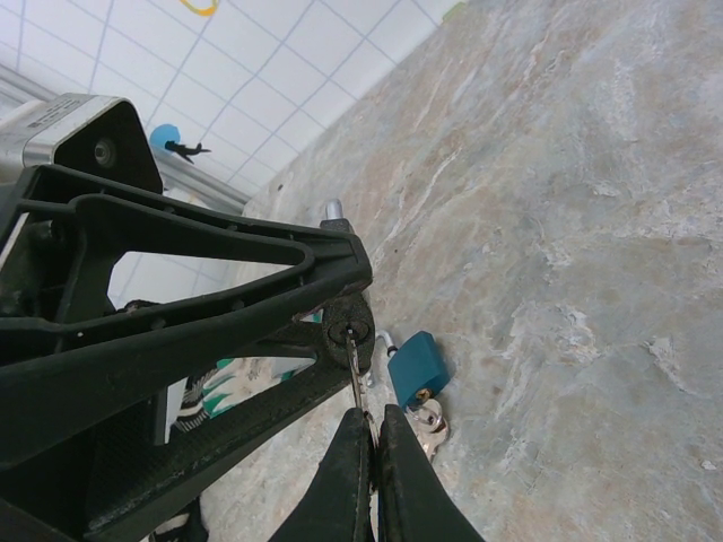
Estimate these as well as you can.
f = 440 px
The distance between the camera and the point at (562, 437) comes out to 191 millimeters.
The actual distance between the marble table at (588, 226) and the key at (354, 366) is close to 164 millimeters.
The extra depth of the small blue padlock at (416, 367) over the marble table at (588, 226) is 37 millimeters.
From where the picture was taken, the key at (354, 366) is about 118 millimeters away.
The scene depth at the point at (142, 358) is 77 millimeters.
The point at (31, 307) has a depth from the camera of 80 millimeters.
